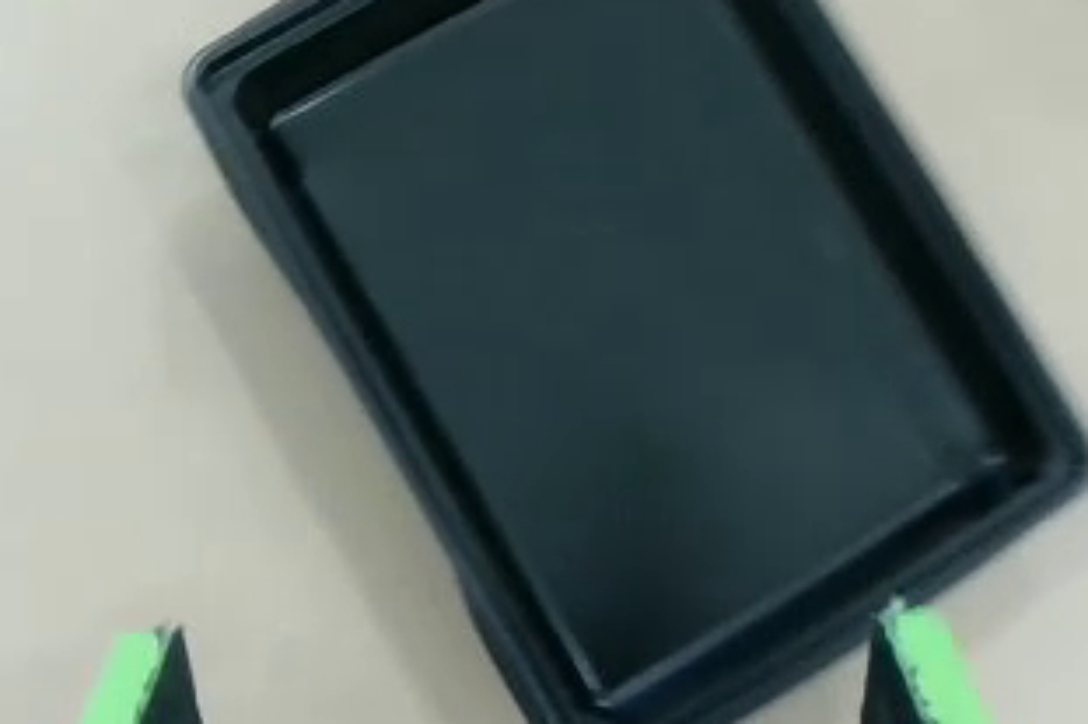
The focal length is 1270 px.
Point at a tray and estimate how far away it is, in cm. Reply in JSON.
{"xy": [708, 396], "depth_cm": 29.6}
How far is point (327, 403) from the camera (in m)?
0.297
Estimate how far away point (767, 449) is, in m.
0.294
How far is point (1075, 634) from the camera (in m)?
0.288
